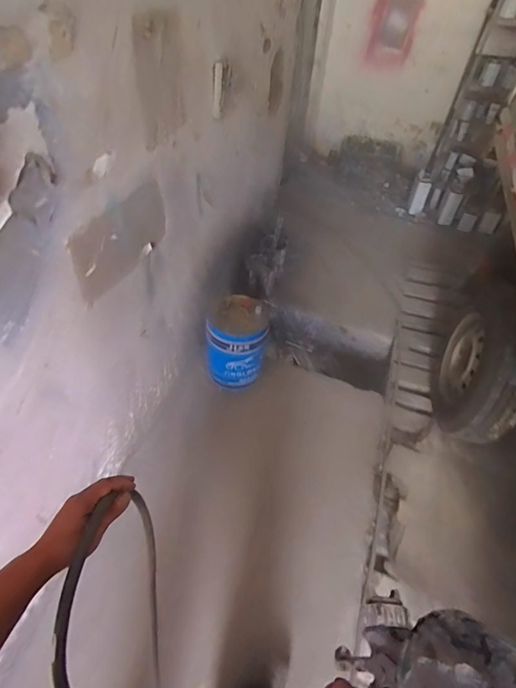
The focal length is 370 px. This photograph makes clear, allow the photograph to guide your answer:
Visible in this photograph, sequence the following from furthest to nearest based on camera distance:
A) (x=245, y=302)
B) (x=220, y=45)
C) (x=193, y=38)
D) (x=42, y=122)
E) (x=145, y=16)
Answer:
1. (x=245, y=302)
2. (x=220, y=45)
3. (x=193, y=38)
4. (x=145, y=16)
5. (x=42, y=122)

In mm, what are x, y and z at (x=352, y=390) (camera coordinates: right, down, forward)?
(453, 226, 1772)

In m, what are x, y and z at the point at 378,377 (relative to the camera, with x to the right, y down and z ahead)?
(0.656, 0.187, 2.013)

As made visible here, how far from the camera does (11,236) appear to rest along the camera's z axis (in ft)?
2.214

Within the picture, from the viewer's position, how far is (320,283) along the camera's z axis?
7.280ft

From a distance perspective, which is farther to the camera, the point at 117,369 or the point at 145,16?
the point at 117,369

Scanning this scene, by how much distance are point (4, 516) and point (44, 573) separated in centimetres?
61.7

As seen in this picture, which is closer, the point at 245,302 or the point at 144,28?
the point at 144,28

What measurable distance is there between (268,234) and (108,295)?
141.4 centimetres

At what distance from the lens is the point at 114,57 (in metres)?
0.810

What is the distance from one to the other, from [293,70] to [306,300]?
1.304 metres

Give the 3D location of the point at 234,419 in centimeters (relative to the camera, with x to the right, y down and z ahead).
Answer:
(-10.2, 33.0, 159.9)

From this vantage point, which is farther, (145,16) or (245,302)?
(245,302)

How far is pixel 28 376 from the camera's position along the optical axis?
822mm

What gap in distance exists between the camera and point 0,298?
68.9 cm

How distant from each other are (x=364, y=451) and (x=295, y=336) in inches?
32.98

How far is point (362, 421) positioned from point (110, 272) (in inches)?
47.98

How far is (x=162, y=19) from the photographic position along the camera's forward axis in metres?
0.933

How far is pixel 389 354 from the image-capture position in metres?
2.025

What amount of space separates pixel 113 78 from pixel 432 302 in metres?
1.889

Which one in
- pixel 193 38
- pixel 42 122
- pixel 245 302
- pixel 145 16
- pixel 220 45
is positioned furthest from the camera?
pixel 245 302

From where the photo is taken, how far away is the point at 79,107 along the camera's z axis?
0.758 meters

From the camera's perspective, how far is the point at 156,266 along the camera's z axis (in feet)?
4.117
